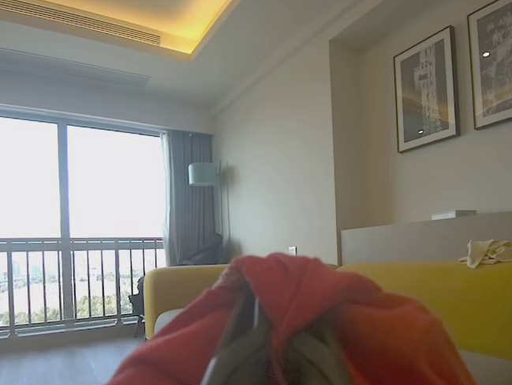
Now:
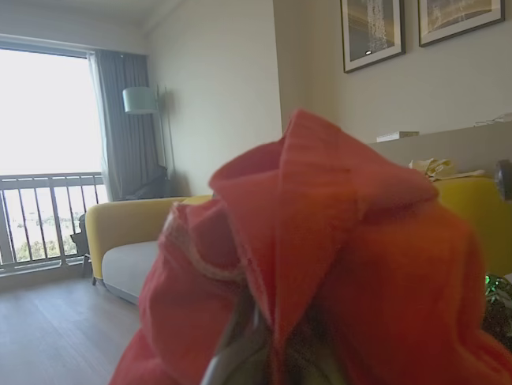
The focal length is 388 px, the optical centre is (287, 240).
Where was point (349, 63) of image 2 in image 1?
[403, 144]
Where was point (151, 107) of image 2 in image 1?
[212, 180]
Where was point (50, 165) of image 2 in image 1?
[117, 230]
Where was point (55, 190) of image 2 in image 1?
[119, 252]
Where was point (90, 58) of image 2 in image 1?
[162, 137]
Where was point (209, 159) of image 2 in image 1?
[262, 230]
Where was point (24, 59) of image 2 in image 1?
[106, 136]
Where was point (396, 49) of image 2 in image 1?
[451, 132]
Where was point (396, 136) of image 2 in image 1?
[452, 215]
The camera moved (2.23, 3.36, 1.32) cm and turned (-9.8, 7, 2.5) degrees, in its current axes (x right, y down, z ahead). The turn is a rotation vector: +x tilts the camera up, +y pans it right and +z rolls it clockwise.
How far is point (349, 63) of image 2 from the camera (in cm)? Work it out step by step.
Same point in image 1: (403, 144)
Lens distortion: small
With the camera's turn undone = (403, 144) rotated by (9.8, -7, -2.5) degrees = (352, 69)
Shift in y = 69 - 63 = 6 px, too small to triangulate
Depth ~ 229.1 cm
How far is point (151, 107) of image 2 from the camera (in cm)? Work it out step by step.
Same point in image 1: (212, 180)
Lens distortion: small
With the camera's turn undone = (212, 180) rotated by (9.8, -7, -2.5) degrees = (153, 111)
Shift in y = 111 - 107 = 4 px, too small to triangulate
Depth ~ 347.8 cm
